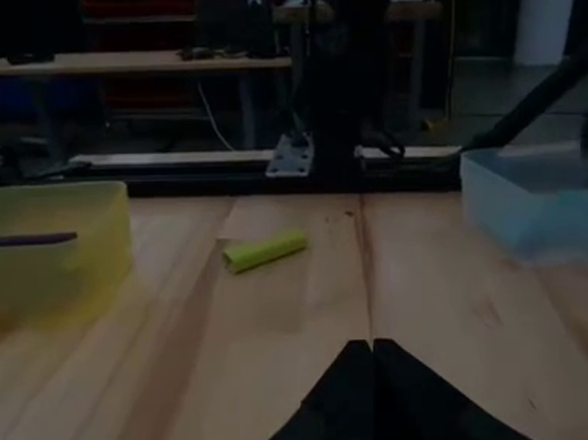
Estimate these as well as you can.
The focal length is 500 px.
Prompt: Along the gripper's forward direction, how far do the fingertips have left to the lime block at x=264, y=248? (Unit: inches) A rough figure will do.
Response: Approximately 12 in

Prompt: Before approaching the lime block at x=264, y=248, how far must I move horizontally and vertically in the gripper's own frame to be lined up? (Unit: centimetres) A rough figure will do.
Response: 7 cm to the left, then 7 cm down

